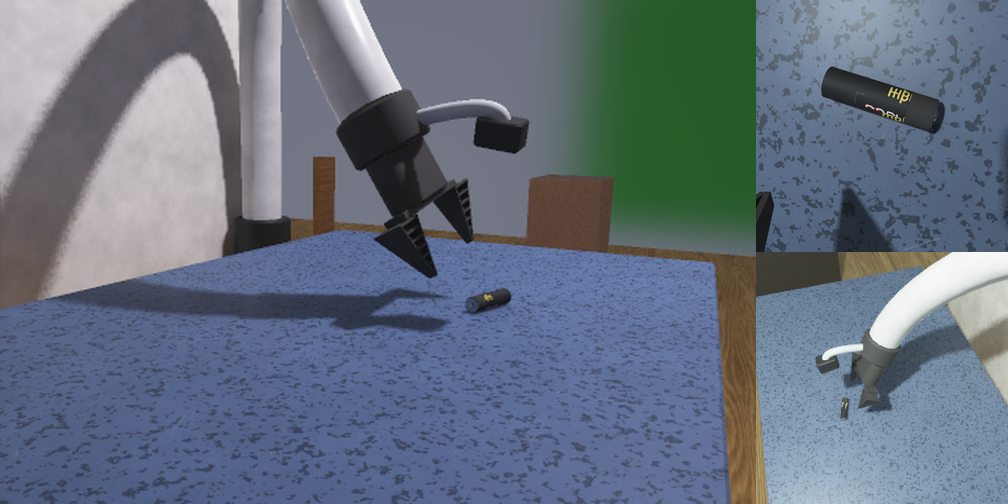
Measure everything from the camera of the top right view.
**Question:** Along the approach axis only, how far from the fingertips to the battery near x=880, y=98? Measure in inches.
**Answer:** 1.7

